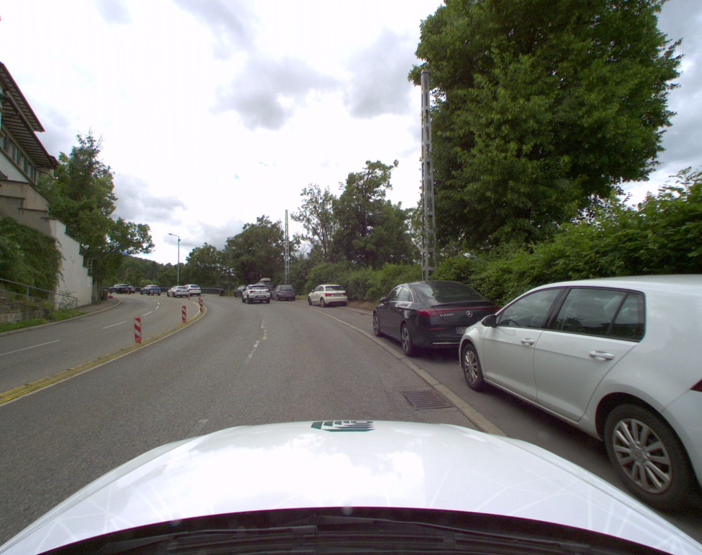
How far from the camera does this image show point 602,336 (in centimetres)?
298

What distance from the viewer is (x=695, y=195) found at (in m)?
4.22

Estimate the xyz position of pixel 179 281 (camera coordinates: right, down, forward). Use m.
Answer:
(-32.37, 0.70, 69.93)

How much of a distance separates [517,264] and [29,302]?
1905 centimetres

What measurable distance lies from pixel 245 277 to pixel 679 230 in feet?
159

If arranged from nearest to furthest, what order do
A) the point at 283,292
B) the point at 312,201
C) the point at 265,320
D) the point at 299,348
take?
1. the point at 299,348
2. the point at 265,320
3. the point at 283,292
4. the point at 312,201

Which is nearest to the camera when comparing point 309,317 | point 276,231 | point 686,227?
point 686,227

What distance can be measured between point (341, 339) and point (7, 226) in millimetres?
19713

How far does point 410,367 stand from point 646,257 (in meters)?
3.68

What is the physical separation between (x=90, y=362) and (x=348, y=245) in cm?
2230

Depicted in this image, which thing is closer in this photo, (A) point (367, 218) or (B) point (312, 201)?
(A) point (367, 218)

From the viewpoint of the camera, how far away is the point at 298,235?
1989 inches

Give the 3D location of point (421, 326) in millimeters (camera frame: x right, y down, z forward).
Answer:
(1268, 877, 6957)

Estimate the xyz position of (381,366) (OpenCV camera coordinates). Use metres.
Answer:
(0.53, 1.58, 6.82)

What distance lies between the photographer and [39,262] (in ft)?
63.0

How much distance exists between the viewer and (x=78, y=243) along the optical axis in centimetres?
2472

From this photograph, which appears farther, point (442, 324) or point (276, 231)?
point (276, 231)

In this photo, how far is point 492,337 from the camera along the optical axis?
14.7 ft

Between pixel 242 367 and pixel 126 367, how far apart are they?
88.1 inches

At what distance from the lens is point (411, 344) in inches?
289

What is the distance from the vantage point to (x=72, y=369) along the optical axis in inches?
264

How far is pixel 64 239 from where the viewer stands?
21.8m
